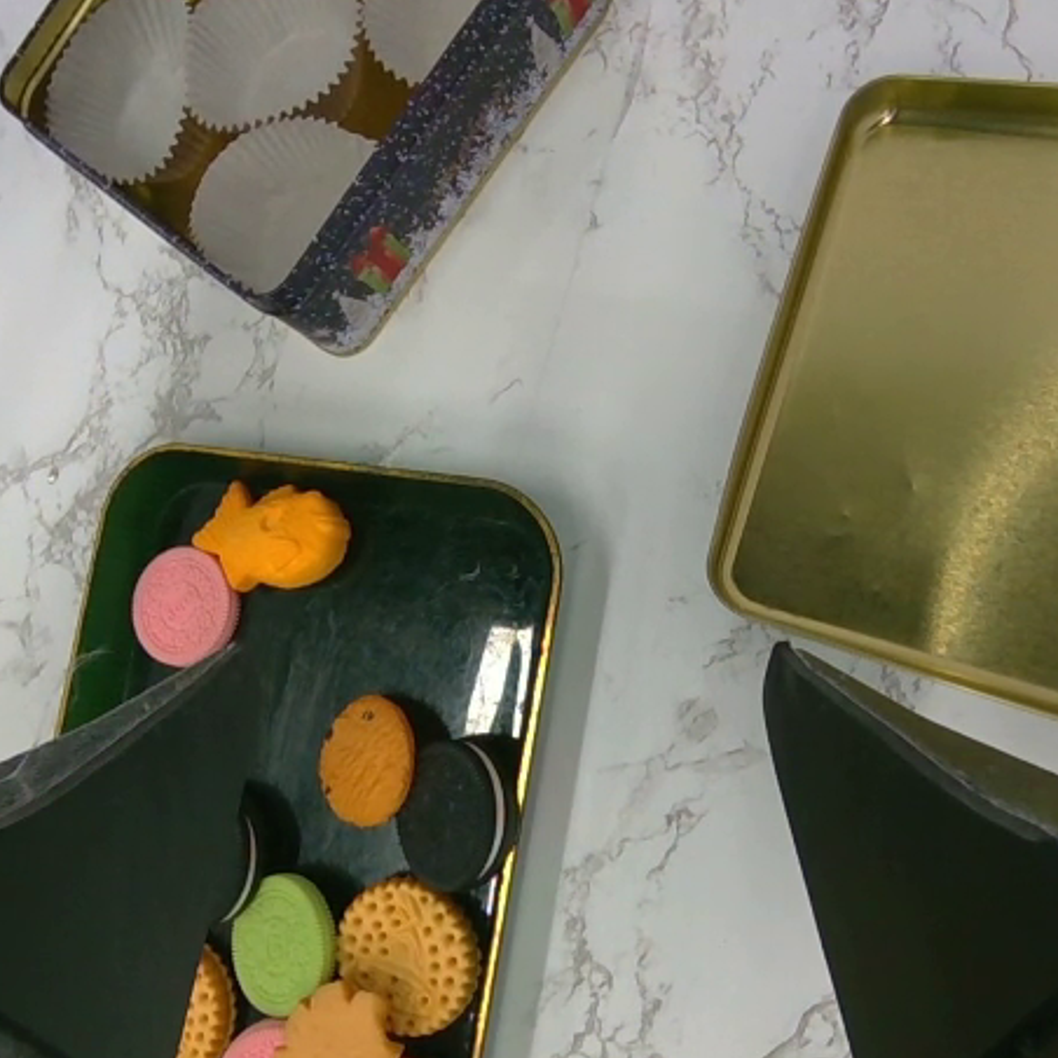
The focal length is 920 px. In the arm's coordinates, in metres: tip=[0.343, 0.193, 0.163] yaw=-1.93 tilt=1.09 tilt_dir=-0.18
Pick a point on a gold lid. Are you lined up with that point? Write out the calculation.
Gold lid: at (1038, 382)
Where the gripper would land, going straight down: (665, 698)
Gap right in the picture: about 0.113 m
Gap up in the picture: about 0.087 m
Picture right, in the arm's axes = (cos(yaw), sin(yaw)) = (cos(-1.93), sin(-1.93)) = (-0.352, -0.936)
Picture up, in the arm's axes = (-sin(yaw), cos(yaw)) = (0.936, -0.352)
Move = gap right * picture right + gap up * picture up = 0.113 * (-0.352, -0.936) + 0.087 * (0.936, -0.352) = (0.042, -0.136) m
Goal = tip + move = (0.343, 0.193) + (0.042, -0.136) = (0.385, 0.057) m
Length of the move = sqrt(0.042^2 + (-0.136)^2) = 0.142 m
Lined up (within 0.02 m)? 0.142 >= 0.02, so no
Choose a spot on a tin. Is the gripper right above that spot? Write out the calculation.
Tin: at (455, 174)
Where the gripper would land, going straight down: (665, 698)
Gap right in the picture: about -0.062 m
Gap up in the picture: about 0.179 m
Picture right, in the arm's axes = (cos(yaw), sin(yaw)) = (cos(-1.93), sin(-1.93)) = (-0.352, -0.936)
Picture up, in the arm's axes = (-sin(yaw), cos(yaw)) = (0.936, -0.352)
Move = gap right * picture right + gap up * picture up = -0.062 * (-0.352, -0.936) + 0.179 * (0.936, -0.352) = (0.189, -0.005) m
Goal = tip + move = (0.343, 0.193) + (0.189, -0.005) = (0.532, 0.188) m
Length of the move = sqrt(0.189^2 + (-0.005)^2) = 0.189 m
Lined up (within 0.02 m)? 0.189 >= 0.02, so no
